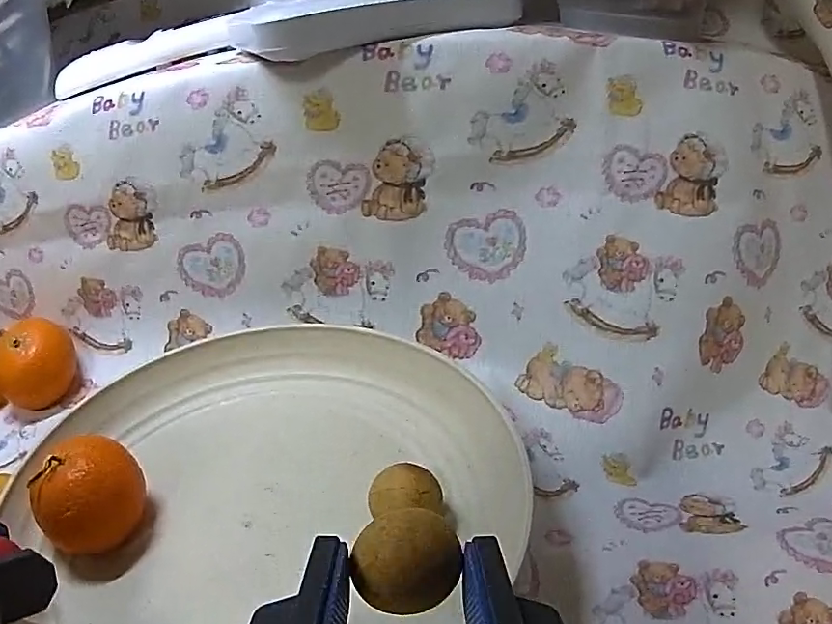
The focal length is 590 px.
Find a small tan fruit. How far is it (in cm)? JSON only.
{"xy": [407, 553], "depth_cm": 11.8}
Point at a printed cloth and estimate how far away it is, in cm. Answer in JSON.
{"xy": [644, 239], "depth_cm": 23.6}
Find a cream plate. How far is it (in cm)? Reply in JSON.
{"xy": [258, 435], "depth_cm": 23.7}
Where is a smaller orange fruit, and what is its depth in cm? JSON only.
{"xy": [86, 488], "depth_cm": 17.9}
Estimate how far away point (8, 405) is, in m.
0.286
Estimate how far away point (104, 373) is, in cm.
29.4
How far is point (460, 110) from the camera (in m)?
0.230
